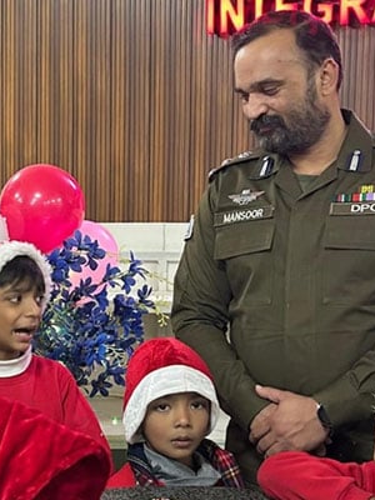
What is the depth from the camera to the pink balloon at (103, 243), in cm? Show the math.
Edge pixels: (94, 222), (94, 284)
True size parallel to the image plane ≈ 26.4 cm
Size in pixels = 284 - 222 = 62 px
Focal length ≈ 860 px
Distance from the camera = focal length * true size / size in pixels = 860 * 26.4 / 62 = 366.2 cm
